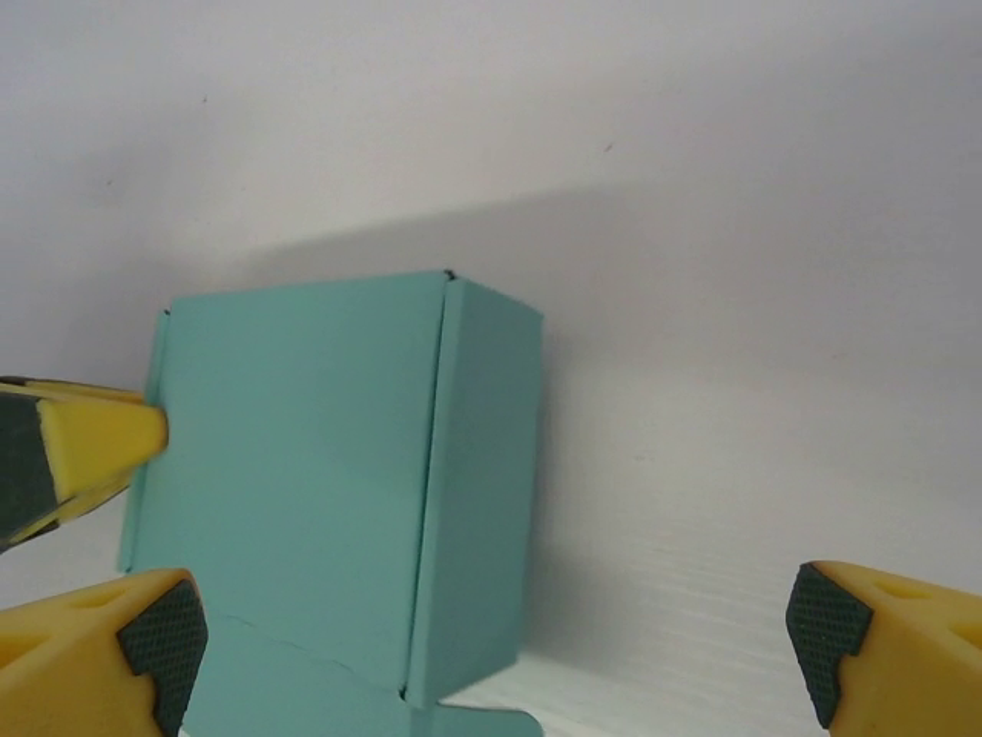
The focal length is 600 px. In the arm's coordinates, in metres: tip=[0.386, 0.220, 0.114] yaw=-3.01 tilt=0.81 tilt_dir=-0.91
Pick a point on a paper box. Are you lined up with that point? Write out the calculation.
Paper box: at (293, 462)
Where the gripper would land if lowered straight down: (648, 551)
Offset right in the image ≈ -0.087 m
Offset up in the image ≈ 0.026 m
Image right, in the arm's axes = (cos(yaw), sin(yaw)) = (cos(-3.01), sin(-3.01)) = (-0.991, -0.131)
Image up, in the arm's axes = (-sin(yaw), cos(yaw)) = (0.131, -0.991)
Move = offset right × image right + offset up × image up = -0.087 × (-0.991, -0.131) + 0.026 × (0.131, -0.991) = (0.090, -0.014) m
Goal = tip + move = (0.386, 0.220) + (0.090, -0.014) = (0.476, 0.206) m
Distance to move = √(0.090² + (-0.014)²) = 0.091 m
Lined up (within 0.02 m)? 0.091 ≥ 0.02, so no
